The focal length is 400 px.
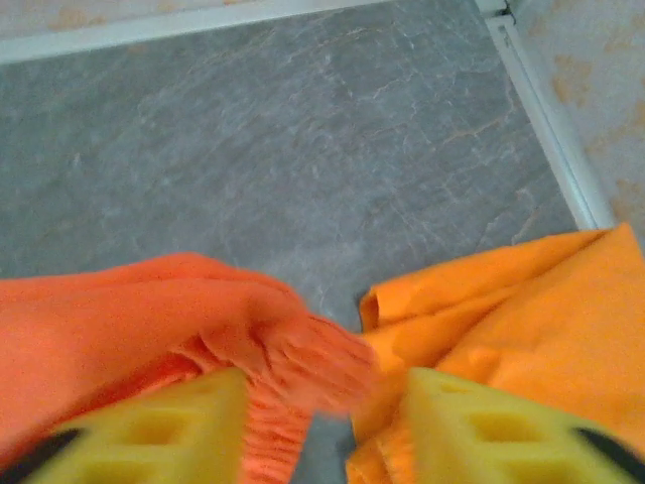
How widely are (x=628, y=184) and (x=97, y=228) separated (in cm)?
45.3

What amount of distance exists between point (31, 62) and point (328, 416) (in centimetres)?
33.8

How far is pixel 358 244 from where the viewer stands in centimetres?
29.4

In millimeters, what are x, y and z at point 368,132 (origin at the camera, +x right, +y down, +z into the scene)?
(34, -86, 318)

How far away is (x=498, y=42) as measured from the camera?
360mm

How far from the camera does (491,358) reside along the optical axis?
23.4 centimetres

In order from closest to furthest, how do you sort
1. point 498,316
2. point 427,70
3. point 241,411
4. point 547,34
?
point 241,411 < point 498,316 < point 427,70 < point 547,34

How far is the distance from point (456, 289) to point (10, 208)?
312mm

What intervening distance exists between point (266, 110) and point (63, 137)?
14.8 cm

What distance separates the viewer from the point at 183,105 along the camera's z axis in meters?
0.302

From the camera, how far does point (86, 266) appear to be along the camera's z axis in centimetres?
26.5

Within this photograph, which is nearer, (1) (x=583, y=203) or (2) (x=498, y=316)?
(2) (x=498, y=316)

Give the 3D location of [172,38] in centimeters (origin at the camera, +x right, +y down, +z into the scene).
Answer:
(-12.4, -16.1, 31.4)

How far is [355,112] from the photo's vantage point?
32.1cm

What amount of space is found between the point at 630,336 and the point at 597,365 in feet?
0.127

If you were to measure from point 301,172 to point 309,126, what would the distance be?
0.040m

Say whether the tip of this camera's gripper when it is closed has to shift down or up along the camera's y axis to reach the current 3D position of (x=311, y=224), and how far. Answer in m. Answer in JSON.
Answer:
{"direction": "up", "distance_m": 0.046}

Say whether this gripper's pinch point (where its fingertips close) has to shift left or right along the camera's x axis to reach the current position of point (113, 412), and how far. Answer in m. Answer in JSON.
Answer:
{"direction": "left", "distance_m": 0.038}

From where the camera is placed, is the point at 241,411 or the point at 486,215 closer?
the point at 241,411

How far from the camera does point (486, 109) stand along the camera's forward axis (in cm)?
33.9

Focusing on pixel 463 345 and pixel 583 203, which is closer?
pixel 463 345

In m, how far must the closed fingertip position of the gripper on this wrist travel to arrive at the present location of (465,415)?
0.035

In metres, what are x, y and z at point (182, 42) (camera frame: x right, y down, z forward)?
(-0.116, -0.157, 0.314)

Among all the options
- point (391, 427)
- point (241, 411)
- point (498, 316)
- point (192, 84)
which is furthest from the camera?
point (192, 84)

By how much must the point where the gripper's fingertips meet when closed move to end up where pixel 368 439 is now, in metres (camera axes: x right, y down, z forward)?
(0.027, 0.097, 0.164)

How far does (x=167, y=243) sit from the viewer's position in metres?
0.275

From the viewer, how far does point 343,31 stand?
33.8 cm
